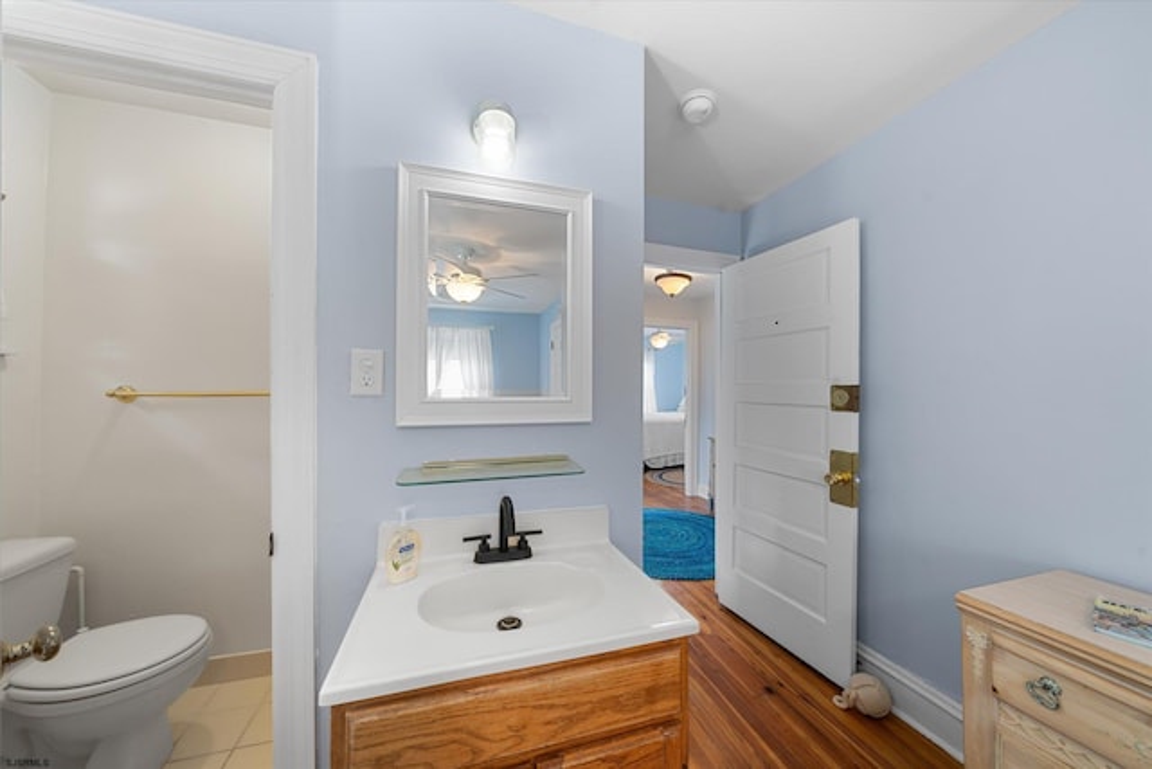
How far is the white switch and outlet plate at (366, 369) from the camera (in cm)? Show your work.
Endpoints: (366, 348), (366, 396)
Real size ≈ 12.3 cm
Size in the image = 396 - 348 = 48 px
Focal length ≈ 420 px
Depth = focal length * real size / size in the image = 420 * 12.3 / 48 = 107.6 cm
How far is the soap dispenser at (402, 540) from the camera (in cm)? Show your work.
Endpoints: (402, 506), (402, 582)
Real size ≈ 18.6 cm
Size in the image = 582 - 506 = 76 px
Depth = focal length * real size / size in the image = 420 * 18.6 / 76 = 102.8 cm
